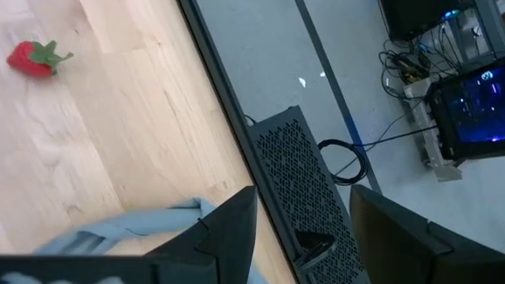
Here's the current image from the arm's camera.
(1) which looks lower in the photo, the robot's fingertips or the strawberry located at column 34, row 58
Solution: the robot's fingertips
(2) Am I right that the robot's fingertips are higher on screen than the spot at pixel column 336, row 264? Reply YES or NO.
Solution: YES
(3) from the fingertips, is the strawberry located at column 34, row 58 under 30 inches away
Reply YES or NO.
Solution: YES
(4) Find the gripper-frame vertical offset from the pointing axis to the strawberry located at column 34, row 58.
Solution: up 1.6 inches
